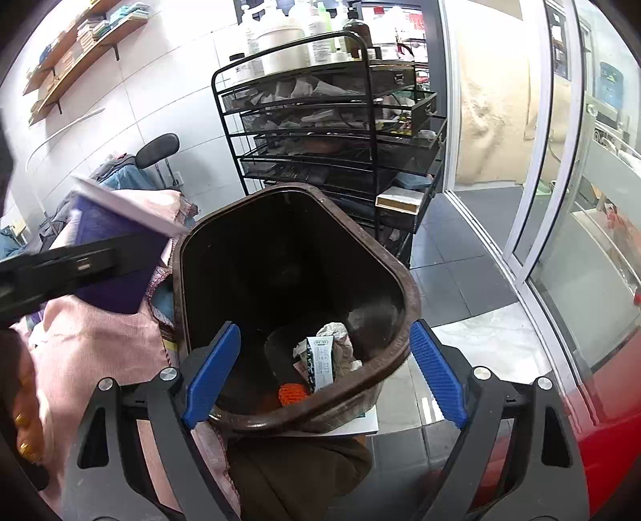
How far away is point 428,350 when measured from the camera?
9.0 centimetres

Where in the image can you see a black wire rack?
[333,132]

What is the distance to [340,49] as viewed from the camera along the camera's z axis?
16.38 inches

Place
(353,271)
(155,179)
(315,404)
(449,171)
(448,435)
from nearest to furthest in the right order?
(315,404), (353,271), (448,435), (155,179), (449,171)

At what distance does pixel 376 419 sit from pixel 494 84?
1652mm

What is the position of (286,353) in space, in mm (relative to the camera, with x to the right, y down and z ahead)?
(-80, 197, 483)

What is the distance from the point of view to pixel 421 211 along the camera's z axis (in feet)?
1.642

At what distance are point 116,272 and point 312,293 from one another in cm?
42.1

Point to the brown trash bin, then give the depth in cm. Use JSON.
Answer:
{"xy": [404, 281], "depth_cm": 19.4}

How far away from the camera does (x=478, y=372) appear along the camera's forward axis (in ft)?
0.220

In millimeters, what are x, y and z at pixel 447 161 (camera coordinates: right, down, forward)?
(737, -587, 1276)

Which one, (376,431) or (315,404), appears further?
(376,431)

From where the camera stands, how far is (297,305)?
0.507 meters

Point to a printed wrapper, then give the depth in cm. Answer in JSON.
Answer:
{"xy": [320, 360], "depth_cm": 37.6}

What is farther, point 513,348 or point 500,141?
point 500,141

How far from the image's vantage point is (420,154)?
426 millimetres

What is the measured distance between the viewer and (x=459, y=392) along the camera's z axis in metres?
0.063

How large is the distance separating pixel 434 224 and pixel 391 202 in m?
0.854

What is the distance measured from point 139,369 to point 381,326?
0.250 meters

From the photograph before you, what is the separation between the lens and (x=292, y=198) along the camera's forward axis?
0.352 metres
